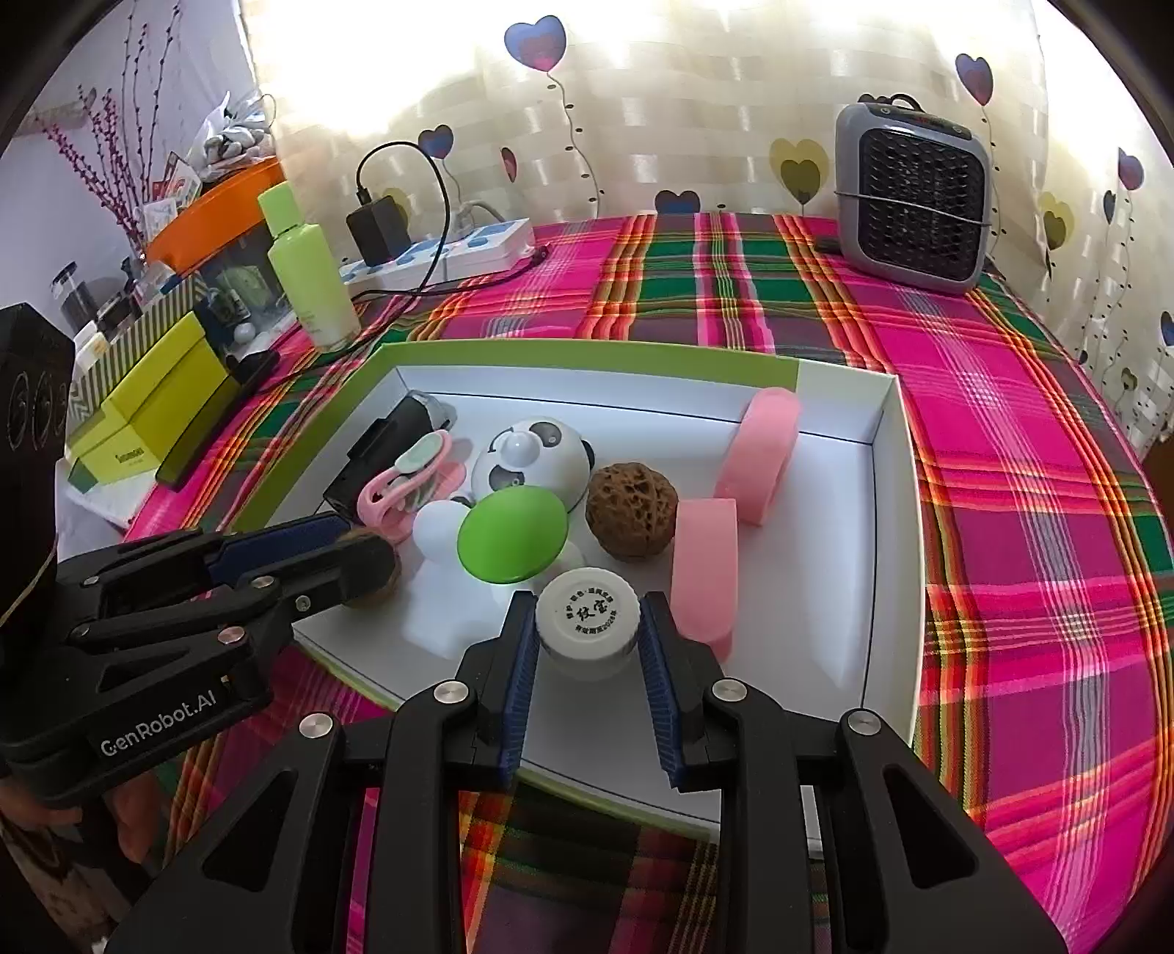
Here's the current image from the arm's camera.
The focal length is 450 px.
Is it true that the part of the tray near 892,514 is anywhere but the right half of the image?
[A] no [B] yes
A
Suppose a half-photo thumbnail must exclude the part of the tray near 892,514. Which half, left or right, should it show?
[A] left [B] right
A
